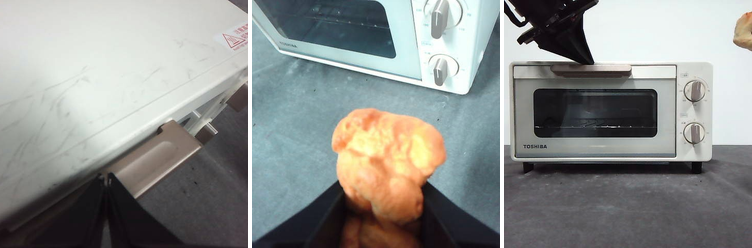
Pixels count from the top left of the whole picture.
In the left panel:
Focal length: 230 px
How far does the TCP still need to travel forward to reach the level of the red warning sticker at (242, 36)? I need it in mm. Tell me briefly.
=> Roughly 104 millimetres.
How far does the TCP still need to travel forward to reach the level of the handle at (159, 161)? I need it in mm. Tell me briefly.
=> Roughly 12 millimetres.
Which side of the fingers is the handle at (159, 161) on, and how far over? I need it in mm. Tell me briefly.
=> 33 millimetres to the right, more or less.
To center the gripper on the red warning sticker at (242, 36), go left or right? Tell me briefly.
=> For the red warning sticker at (242, 36), it's right.
